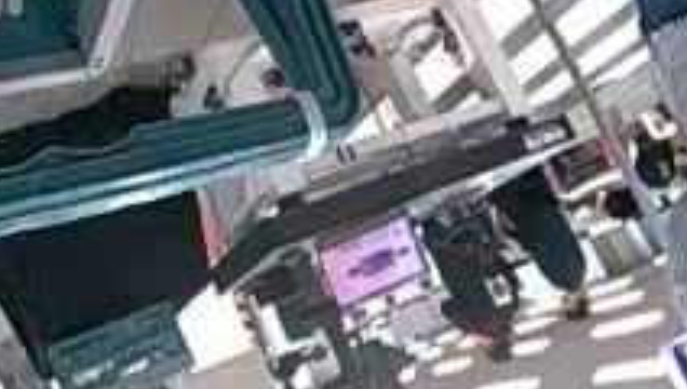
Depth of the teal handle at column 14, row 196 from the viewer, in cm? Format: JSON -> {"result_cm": 11.9}
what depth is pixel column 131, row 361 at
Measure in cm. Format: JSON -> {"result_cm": 231.7}
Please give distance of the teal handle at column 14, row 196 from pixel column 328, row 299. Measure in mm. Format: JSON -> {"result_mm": 2028}
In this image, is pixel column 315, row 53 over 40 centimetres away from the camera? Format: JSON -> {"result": false}
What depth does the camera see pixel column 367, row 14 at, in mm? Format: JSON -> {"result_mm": 2364}
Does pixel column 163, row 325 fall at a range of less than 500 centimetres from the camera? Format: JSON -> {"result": true}
